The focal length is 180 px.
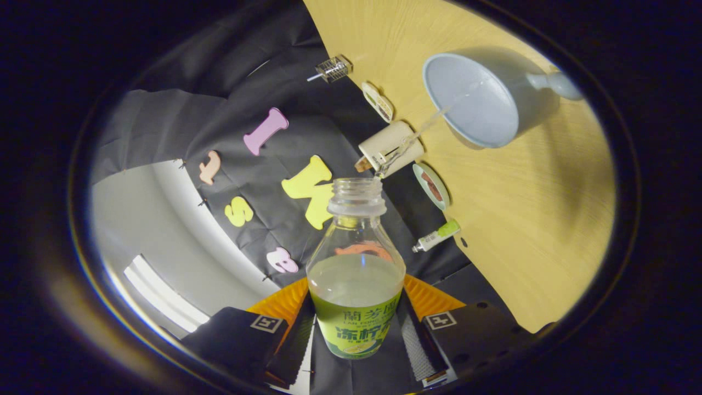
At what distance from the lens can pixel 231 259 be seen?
1056mm

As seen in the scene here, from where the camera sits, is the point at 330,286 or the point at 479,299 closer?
the point at 330,286

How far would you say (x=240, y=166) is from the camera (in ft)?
2.64

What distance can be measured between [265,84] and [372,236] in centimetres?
101.8

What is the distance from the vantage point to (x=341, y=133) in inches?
27.02

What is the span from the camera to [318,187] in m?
0.80

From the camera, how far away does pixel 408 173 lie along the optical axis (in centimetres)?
69.2

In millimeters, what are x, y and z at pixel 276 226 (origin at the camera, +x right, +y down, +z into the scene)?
(-434, 158, 891)

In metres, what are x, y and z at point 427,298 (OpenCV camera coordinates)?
(0.044, 0.068, 0.086)

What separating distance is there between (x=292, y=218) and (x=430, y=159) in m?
0.72

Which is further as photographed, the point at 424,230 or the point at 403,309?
the point at 424,230

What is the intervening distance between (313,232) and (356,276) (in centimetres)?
84.0

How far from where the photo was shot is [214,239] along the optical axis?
100.5 cm

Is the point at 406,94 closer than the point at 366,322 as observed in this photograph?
No

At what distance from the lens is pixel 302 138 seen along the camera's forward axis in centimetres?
71.8

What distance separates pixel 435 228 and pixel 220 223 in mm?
1301

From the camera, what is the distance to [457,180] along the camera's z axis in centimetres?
38.2
